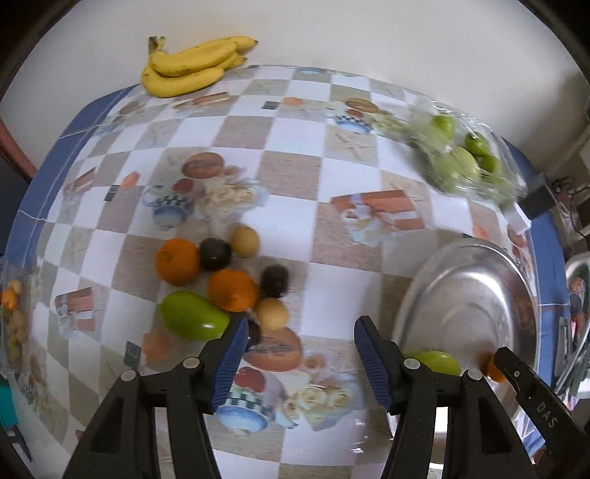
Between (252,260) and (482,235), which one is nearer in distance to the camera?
(252,260)

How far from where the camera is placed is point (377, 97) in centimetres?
28.1

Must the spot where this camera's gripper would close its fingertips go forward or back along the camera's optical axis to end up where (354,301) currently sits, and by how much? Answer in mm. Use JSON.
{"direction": "forward", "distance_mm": 55}

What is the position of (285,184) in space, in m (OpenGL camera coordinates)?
(-0.013, 0.074, -0.217)

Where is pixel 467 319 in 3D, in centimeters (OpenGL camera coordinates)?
(17.5, -6.2, -18.2)

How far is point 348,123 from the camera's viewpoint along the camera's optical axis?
0.252 metres

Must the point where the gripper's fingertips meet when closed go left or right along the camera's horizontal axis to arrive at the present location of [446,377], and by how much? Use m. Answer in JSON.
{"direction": "right", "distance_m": 0.057}

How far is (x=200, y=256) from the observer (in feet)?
0.560

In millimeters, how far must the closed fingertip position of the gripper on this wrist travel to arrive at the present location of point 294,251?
78

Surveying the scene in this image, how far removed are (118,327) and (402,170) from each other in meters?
0.351

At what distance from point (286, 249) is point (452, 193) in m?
0.216

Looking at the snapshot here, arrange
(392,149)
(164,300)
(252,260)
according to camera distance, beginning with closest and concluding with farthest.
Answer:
(164,300) < (252,260) < (392,149)

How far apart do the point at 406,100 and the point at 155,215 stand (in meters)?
0.414

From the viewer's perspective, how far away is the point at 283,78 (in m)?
0.287

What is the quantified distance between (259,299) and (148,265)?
11.7 centimetres

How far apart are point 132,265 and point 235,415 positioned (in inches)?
6.75

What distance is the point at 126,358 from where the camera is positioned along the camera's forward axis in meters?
0.153

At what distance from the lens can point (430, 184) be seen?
232 millimetres

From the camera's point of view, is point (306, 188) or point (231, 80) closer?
point (306, 188)

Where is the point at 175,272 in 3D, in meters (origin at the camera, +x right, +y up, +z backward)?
(-0.096, -0.010, -0.157)

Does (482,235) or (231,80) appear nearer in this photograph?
(482,235)

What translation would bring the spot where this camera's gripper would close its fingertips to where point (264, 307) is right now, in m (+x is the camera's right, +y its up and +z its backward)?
(-0.025, 0.000, -0.030)

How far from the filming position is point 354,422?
15.1 centimetres

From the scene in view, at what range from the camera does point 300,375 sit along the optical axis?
0.164m

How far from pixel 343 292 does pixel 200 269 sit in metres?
0.124

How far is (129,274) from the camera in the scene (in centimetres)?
18.0

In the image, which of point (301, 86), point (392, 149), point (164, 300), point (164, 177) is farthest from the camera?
point (301, 86)
